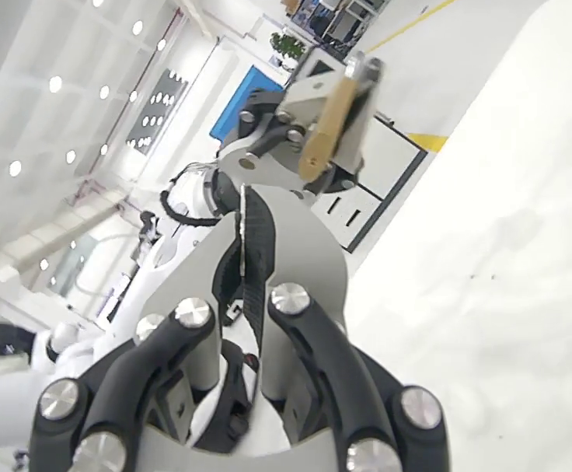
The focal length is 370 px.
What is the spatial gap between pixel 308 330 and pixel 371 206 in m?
2.297

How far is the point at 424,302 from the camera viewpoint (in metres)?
0.442

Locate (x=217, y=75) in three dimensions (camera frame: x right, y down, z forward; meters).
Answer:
(-1.223, -3.112, 6.811)

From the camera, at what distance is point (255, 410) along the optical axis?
2439 millimetres

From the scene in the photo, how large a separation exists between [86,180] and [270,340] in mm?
8188

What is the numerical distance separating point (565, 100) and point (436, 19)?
4292 millimetres

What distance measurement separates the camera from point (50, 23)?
4238 millimetres

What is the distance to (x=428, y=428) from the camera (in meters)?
0.083

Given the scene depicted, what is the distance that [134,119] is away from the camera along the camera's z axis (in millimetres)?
6838

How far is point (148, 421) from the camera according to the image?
2.99 inches

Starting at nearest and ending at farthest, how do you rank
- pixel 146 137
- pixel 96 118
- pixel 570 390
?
pixel 570 390, pixel 96 118, pixel 146 137

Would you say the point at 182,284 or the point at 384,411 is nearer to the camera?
the point at 384,411

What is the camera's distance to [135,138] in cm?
701.7

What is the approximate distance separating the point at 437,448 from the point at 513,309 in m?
0.303

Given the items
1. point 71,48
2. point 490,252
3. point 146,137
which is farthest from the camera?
point 146,137

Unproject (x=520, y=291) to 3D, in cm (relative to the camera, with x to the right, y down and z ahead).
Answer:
(19.5, 4.5, 34.1)

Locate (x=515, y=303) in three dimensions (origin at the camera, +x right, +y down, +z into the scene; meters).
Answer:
(0.189, 0.054, 0.339)

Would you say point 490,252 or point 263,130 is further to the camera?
point 490,252

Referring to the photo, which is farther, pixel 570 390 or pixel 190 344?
pixel 570 390

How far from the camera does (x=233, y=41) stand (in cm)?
678.2

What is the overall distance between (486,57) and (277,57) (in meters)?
4.885

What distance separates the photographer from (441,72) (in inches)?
117.56

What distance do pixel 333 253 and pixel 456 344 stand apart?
1.011ft
